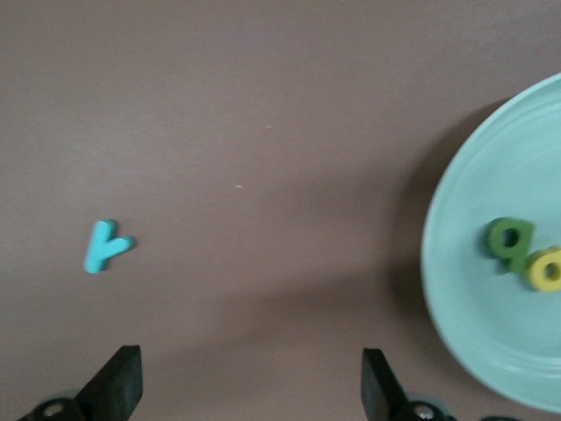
Is distance camera to pixel (95,399) smaller than 27 centimetres?
Answer:
yes
distance from camera to pixel (308,41)? Roughly is fine. Don't use digits.
Answer:
twenty-two centimetres
If I'm looking through this camera, how far away is pixel (114,32)? Roughly is fine. Don't use digits.
Answer:
twenty-two centimetres
depth of pixel (280,385)
Roughly is fine. Don't use digits.
Answer:
twenty-five centimetres
How far does pixel (114,32) sit from pixel (308,41)? Roughly is fine. Don't use digits.
Answer:
eleven centimetres
